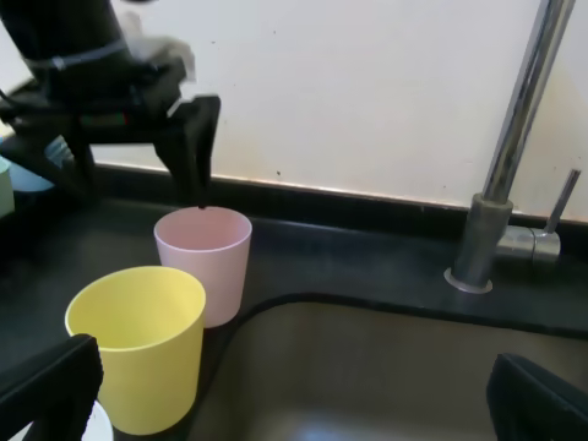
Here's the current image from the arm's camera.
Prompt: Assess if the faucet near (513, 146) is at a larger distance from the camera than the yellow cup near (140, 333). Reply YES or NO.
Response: YES

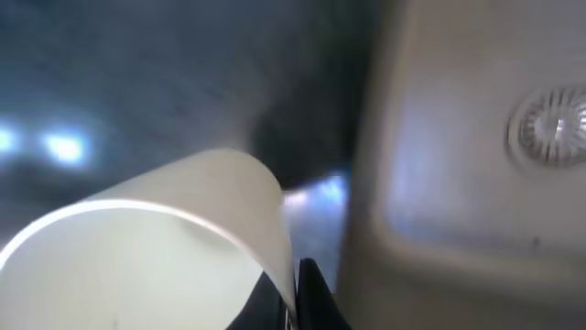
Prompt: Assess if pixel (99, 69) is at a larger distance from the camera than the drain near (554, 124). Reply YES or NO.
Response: YES

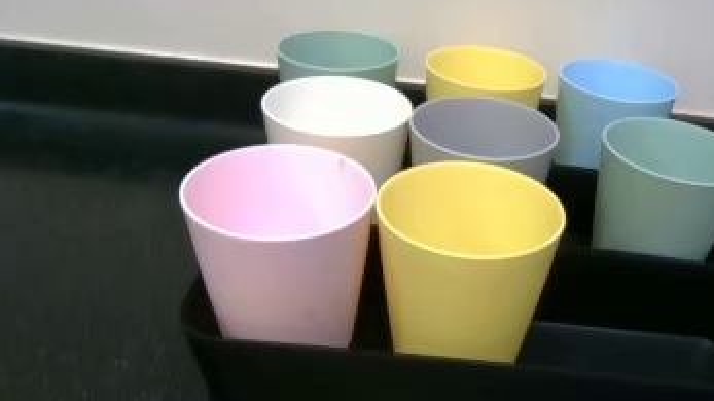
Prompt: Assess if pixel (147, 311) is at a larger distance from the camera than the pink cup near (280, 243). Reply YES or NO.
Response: YES

